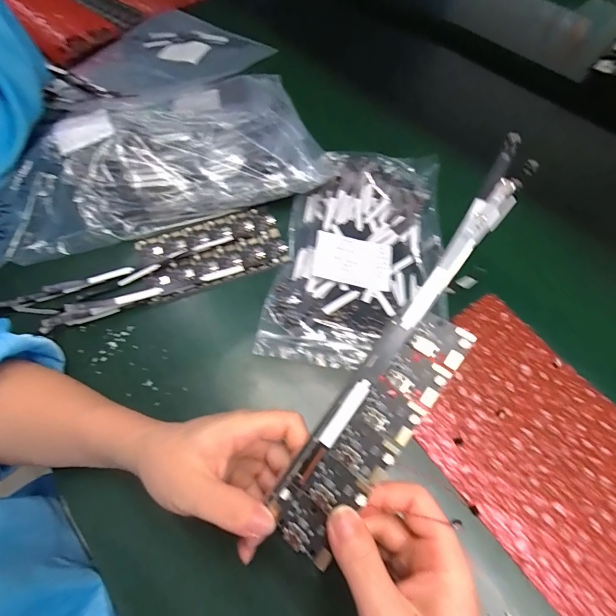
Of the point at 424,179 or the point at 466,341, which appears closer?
the point at 466,341

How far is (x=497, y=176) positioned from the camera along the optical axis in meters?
0.192

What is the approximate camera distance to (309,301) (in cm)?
30.2

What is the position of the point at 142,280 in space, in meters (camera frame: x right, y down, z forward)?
(-0.151, -0.025, 0.329)

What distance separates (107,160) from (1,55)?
18.0 centimetres

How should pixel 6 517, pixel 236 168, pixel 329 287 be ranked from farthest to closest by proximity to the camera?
pixel 236 168
pixel 329 287
pixel 6 517

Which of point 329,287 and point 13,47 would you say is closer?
point 329,287

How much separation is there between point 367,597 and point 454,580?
0.116 ft

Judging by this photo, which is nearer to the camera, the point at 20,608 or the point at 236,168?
the point at 20,608

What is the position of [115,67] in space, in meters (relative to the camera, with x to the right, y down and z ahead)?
(-0.275, -0.342, 0.511)

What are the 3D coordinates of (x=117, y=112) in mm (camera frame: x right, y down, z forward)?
(-191, -195, 359)

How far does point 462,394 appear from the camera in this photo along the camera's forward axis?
0.889 ft

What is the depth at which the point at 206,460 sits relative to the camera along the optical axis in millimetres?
188

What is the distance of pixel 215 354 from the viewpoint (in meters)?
0.293

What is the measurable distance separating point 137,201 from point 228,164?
94 mm

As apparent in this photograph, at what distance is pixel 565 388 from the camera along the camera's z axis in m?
0.279

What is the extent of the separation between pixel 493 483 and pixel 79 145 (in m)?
0.439

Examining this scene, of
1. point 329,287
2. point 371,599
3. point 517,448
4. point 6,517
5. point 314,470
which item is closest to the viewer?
point 371,599

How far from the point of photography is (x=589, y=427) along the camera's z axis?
0.264 metres

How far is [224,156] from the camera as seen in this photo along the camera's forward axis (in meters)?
0.357

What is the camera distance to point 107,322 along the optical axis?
1.018 ft

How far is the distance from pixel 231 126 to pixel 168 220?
11.4 cm

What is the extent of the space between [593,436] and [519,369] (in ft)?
0.209
